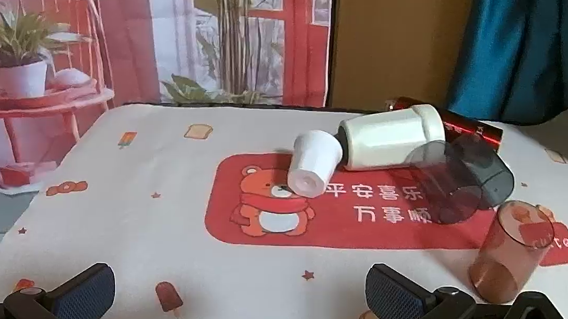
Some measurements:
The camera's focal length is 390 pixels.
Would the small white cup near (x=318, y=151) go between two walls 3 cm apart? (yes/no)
No.

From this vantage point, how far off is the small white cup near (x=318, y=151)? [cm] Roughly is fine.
About 45 cm from the camera.

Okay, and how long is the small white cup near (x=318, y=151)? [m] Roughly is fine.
Around 0.08 m long.

